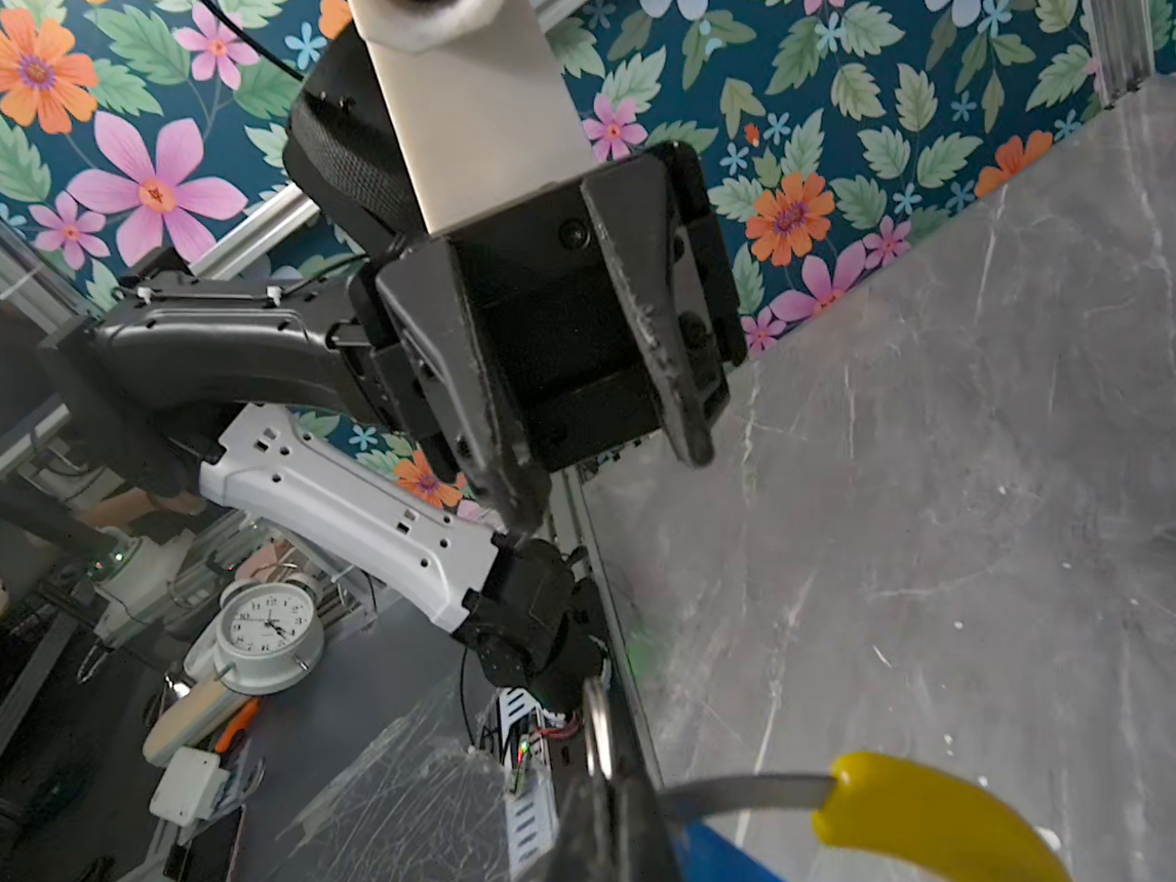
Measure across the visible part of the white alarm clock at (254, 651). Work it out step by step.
Physical size: about 12.3 cm
Edges: (244, 582), (261, 695)
Size in pixels = sqrt((261 - 244)^2 + (695 - 582)^2) = 114 px
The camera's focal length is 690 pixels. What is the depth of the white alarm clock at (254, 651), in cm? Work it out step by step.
Distance = focal length * physical size / size in pixels = 690 * 12.3 / 114 = 74.4 cm
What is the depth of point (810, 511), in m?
0.57
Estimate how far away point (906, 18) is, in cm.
70.8
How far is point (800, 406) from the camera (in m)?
0.67
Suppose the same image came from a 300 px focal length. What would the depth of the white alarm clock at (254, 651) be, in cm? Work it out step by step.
Distance = focal length * physical size / size in pixels = 300 * 12.3 / 114 = 32.4 cm
